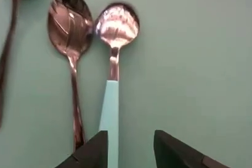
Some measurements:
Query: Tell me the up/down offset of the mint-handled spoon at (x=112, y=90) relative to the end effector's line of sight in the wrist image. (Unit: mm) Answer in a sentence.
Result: The up/down move of the end effector in its own frame that lines it up with the mint-handled spoon at (x=112, y=90) is 12mm up.
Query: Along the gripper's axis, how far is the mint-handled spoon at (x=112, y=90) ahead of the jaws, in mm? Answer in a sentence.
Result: The remaining forward travel before the fingers are even with the mint-handled spoon at (x=112, y=90) is 61mm.
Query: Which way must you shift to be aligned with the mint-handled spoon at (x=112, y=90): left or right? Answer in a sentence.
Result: In the photo, the mint-handled spoon at (x=112, y=90) is found to the left of the gripper.
